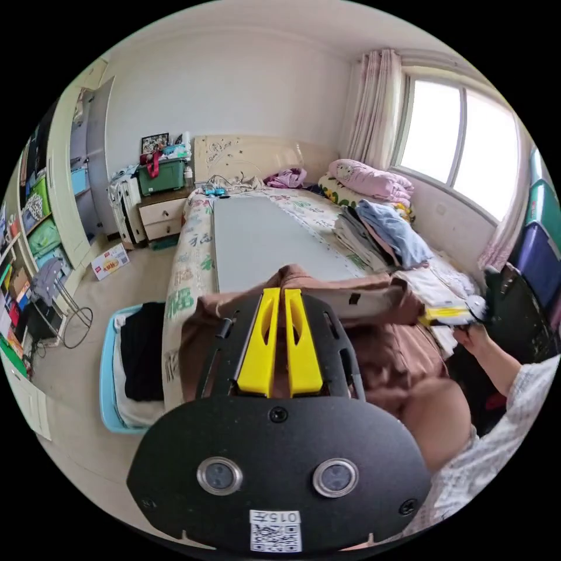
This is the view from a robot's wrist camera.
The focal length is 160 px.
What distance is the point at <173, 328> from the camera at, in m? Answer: 0.378 m
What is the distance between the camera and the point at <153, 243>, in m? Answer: 1.445 m
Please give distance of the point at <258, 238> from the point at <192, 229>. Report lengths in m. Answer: 0.423 m
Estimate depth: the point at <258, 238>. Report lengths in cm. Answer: 75.8 cm
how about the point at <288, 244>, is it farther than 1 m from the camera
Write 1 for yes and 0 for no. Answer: 0
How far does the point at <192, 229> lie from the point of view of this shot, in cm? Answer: 82.9 cm
